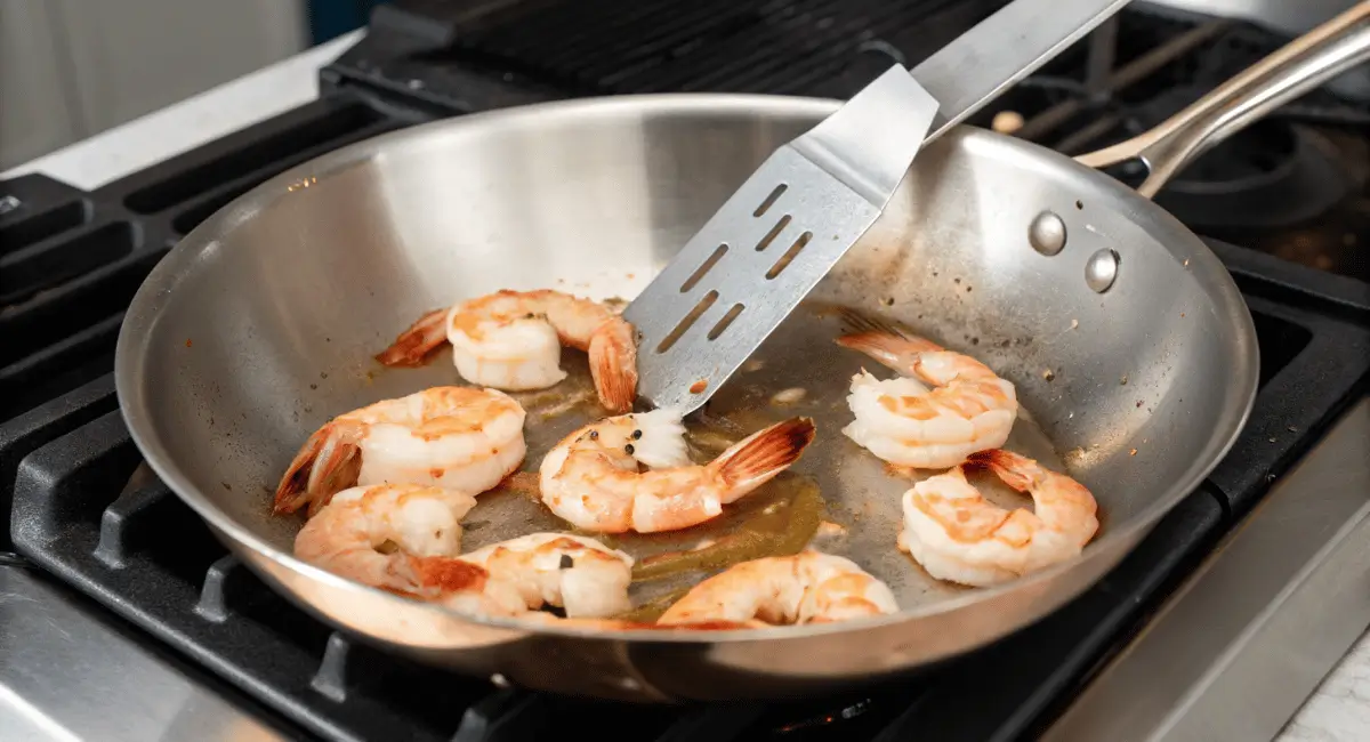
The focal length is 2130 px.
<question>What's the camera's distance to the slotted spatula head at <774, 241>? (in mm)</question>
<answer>approx. 583 mm</answer>
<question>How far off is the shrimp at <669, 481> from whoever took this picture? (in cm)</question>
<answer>approx. 53.2 cm</answer>
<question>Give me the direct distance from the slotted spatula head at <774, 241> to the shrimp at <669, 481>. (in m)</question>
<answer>approx. 0.086 m</answer>
